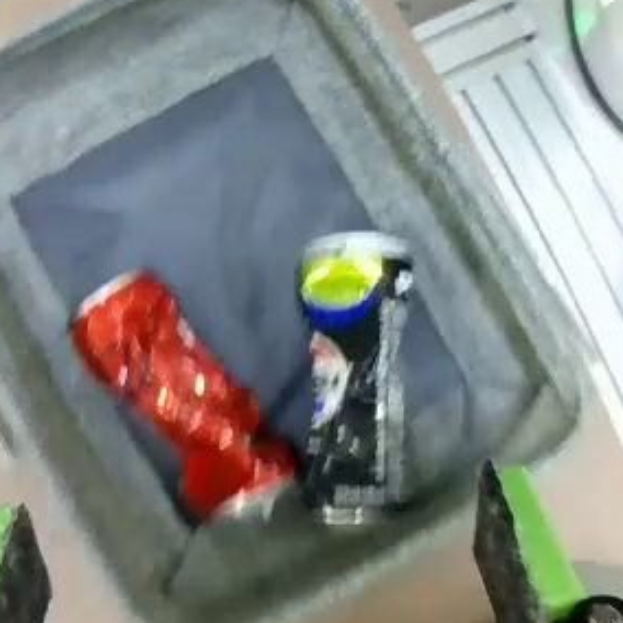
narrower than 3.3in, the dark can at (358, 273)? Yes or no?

yes

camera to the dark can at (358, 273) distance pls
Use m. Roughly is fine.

The depth is 0.35m.

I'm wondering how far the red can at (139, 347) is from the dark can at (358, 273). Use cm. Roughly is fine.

Looks like 10cm.

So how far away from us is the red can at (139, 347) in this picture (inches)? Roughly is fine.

14in or so.

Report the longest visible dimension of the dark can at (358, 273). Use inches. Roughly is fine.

around 5in

